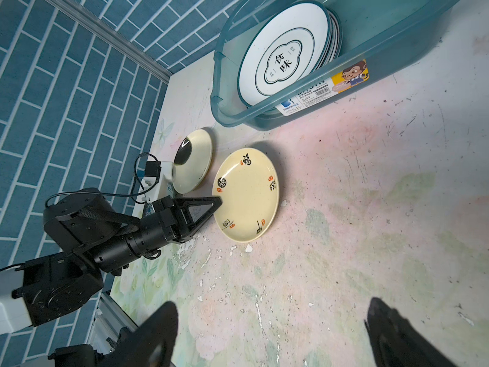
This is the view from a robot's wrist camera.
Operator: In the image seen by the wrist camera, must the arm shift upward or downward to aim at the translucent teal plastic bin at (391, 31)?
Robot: up
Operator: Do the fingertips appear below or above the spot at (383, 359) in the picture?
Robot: above
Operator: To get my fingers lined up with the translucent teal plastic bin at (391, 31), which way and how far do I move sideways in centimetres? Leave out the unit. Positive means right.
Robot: 12.2
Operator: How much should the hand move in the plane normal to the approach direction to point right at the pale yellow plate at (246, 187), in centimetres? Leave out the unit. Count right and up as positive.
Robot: [-3.9, -8.2]
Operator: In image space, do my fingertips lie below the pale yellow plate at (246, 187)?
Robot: yes
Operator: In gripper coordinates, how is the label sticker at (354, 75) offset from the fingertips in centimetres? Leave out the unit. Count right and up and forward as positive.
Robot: [11.0, 9.2, 23.3]
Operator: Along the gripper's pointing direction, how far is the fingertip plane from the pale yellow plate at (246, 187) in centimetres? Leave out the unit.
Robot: 28.3
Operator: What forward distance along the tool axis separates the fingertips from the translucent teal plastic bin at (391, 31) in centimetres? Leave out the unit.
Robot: 18.7
